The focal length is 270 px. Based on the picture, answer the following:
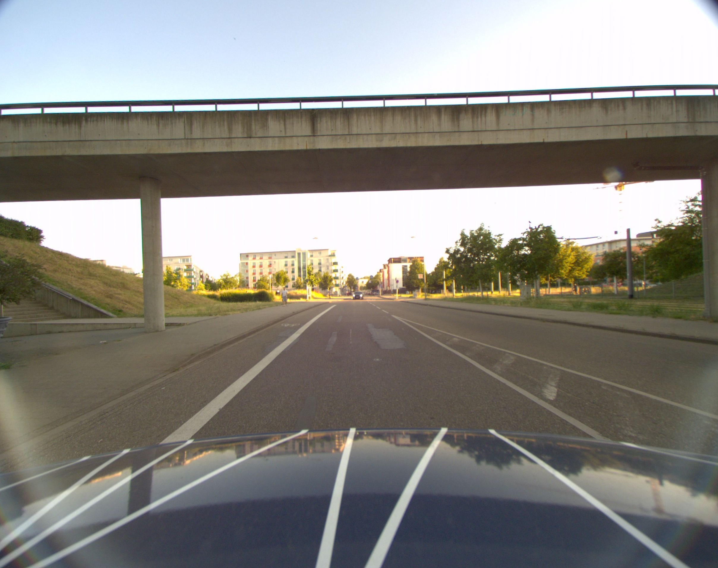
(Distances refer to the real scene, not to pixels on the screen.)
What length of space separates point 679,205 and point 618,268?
24.6ft

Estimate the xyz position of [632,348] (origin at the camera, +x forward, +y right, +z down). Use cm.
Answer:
(726, 724, 170)

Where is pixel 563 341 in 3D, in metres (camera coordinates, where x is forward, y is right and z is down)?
(8.35, 6.23, 1.76)

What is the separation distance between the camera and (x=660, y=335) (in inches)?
338

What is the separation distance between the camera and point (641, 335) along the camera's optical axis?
28.6 feet

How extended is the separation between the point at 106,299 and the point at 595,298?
4060cm

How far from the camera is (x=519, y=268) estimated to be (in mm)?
21047

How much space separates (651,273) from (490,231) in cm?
2380

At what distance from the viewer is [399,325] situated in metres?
12.0

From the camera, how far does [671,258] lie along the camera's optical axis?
2416 centimetres

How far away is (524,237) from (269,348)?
20.3m

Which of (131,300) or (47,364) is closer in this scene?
(47,364)

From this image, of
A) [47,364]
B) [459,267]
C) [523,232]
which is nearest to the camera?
[47,364]

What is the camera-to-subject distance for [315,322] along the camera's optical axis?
13.6 metres

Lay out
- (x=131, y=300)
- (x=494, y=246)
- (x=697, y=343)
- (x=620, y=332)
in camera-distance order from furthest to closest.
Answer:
(x=494, y=246) > (x=131, y=300) > (x=620, y=332) > (x=697, y=343)

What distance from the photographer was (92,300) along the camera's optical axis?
15.2m

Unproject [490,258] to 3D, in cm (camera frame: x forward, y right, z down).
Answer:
(2826, 1352, -260)

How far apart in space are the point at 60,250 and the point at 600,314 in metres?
36.2

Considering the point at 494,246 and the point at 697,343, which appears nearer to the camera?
the point at 697,343

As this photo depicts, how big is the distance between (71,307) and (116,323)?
379cm

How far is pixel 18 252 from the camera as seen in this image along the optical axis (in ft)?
54.8

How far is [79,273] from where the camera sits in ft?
60.5

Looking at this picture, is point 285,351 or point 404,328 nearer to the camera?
point 285,351
